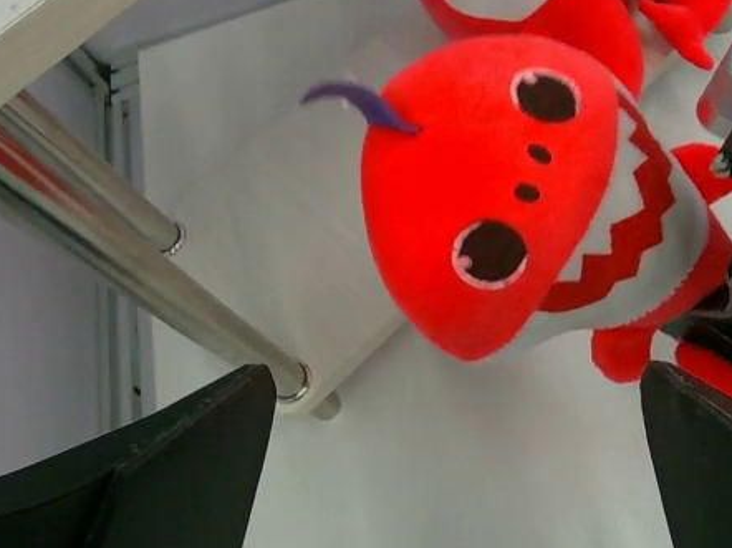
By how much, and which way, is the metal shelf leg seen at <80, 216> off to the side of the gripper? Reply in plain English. Seen from the wrist camera, the metal shelf leg seen at <80, 216> is offset from the fingertips by 13.2 centimetres left.
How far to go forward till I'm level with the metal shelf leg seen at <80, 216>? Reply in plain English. Ignoring sideways offset, the metal shelf leg seen at <80, 216> is ahead of the fingertips along the gripper's axis by 8.5 centimetres.
